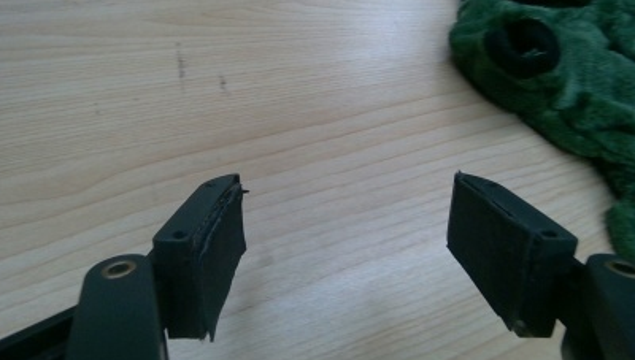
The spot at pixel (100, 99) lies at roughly 17 cm from the camera.
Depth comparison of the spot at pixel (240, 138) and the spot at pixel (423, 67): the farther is the spot at pixel (423, 67).
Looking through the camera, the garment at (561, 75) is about 17 cm away.
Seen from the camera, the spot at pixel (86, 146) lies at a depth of 16 cm.
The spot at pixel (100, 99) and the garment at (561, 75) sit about 23 cm from each other.
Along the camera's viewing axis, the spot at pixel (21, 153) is 15 cm out.
